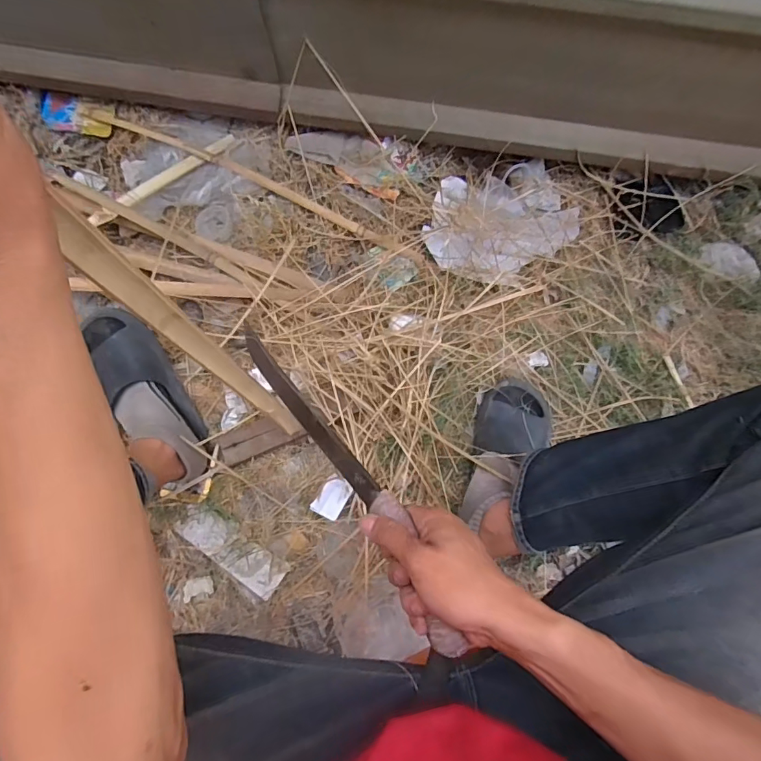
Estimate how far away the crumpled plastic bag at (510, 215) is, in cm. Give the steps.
Endpoints: (422, 228), (580, 227)
Physical size ≈ 29.0 cm
Size in the image = √((580 - 422)² + (228 - 227)²) = 158 px
Focal length ≈ 470 px
Depth = focal length · physical size / size in the image = 470 · 29.0 / 158 = 86.3 cm
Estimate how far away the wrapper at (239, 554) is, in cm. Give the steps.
Endpoints: (186, 515), (279, 585)
Physical size ≈ 18.7 cm
Size in the image = √((279 - 186)² + (585 - 515)²) = 116 px
Depth = focal length · physical size / size in the image = 470 · 18.7 / 116 = 75.8 cm
